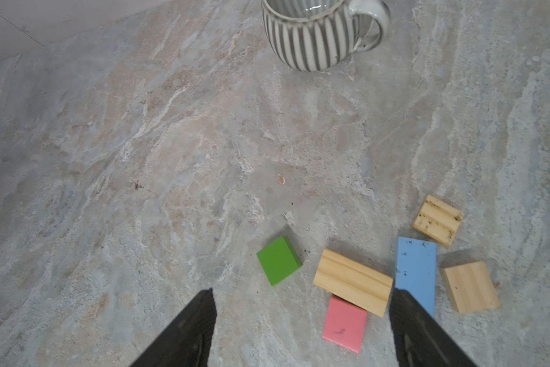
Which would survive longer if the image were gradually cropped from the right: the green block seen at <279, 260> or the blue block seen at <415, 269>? The green block
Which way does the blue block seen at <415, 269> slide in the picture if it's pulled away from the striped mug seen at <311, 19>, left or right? Right
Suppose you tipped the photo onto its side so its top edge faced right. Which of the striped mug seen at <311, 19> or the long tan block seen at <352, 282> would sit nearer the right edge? The striped mug
